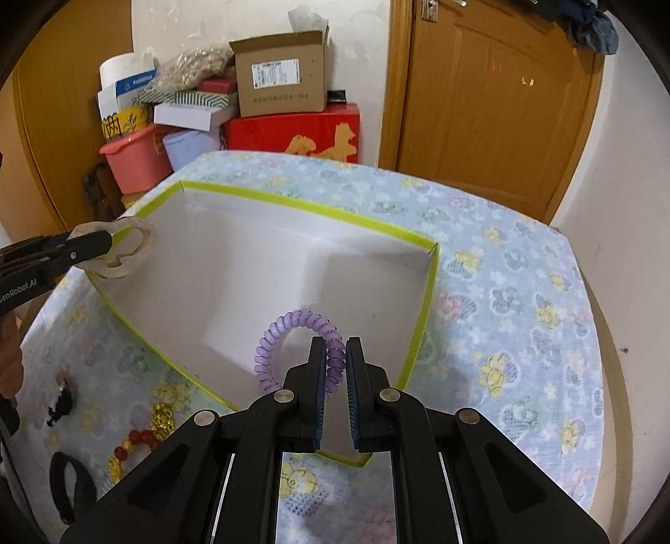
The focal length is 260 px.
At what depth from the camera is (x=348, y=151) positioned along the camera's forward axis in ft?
2.29

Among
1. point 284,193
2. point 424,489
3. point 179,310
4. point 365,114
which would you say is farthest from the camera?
point 365,114

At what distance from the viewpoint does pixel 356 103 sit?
0.69m

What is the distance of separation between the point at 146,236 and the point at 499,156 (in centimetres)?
106.4

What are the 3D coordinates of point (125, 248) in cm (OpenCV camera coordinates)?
(-20.2, -3.1, 18.9)

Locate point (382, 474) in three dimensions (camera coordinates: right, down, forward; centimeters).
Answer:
(2.6, 10.2, 10.6)

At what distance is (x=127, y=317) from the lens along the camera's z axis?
16.2 centimetres

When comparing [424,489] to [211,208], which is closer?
[424,489]

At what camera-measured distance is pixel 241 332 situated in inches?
6.28

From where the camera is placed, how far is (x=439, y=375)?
0.14 meters

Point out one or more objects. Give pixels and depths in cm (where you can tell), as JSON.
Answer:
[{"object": "pale blue floral cloth", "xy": [503, 260], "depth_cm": 20.8}, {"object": "black hair band", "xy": [71, 481]}, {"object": "purple spiral hair tie", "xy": [293, 335]}]

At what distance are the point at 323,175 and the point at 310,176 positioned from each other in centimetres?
1.6

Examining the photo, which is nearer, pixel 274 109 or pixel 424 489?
pixel 424 489

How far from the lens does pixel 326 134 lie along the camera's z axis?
654mm

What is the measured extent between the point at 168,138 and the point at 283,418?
813 mm

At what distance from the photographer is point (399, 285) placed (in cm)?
18.6

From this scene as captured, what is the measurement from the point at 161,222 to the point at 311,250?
18.3 centimetres

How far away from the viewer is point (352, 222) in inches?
7.53
